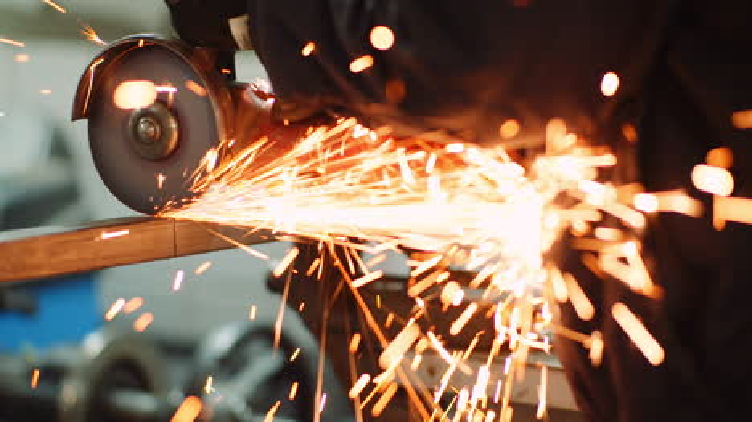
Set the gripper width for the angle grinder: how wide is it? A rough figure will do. About 121 millimetres
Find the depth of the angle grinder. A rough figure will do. About 857 millimetres
